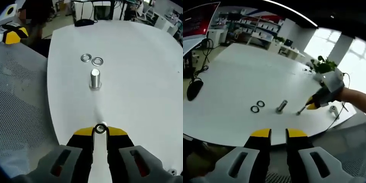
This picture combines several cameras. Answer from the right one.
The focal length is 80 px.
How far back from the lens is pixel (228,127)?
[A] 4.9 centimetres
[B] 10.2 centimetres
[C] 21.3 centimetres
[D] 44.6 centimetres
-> C
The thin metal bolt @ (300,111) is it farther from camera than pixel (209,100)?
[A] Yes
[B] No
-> A
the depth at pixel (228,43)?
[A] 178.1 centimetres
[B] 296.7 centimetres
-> B
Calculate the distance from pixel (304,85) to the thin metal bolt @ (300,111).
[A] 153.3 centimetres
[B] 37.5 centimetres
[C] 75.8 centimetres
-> B
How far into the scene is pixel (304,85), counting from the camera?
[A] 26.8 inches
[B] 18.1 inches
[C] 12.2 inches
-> A
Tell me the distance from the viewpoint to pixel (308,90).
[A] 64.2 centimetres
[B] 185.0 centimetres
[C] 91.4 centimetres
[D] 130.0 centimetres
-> A
